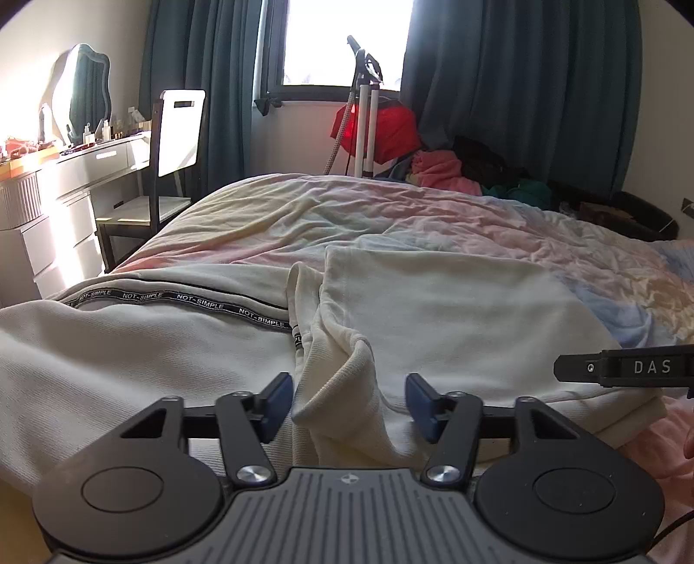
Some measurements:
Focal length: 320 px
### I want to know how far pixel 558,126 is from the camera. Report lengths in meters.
I'd estimate 1.329 m.

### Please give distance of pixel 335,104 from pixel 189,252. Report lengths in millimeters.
It's about 1524 mm.

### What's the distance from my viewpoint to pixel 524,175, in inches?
Estimated at 50.9 in.

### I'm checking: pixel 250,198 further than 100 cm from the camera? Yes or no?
no

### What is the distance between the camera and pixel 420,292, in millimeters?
About 294 mm.

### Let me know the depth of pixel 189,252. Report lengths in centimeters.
It's about 37.9 cm away.

